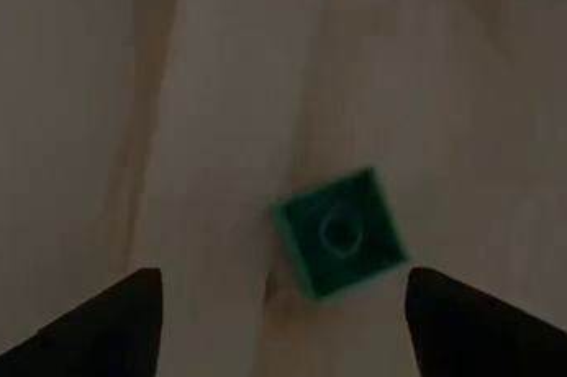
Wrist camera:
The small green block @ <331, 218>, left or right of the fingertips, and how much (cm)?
1.6 right
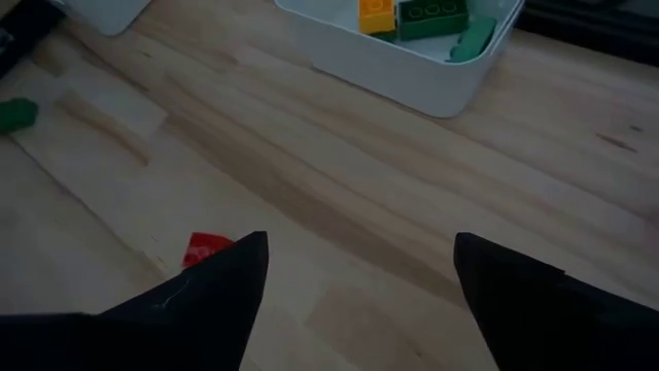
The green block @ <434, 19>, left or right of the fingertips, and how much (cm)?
8.6 right
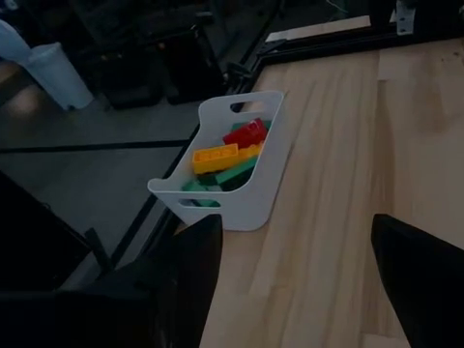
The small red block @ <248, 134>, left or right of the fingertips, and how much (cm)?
4.8 left
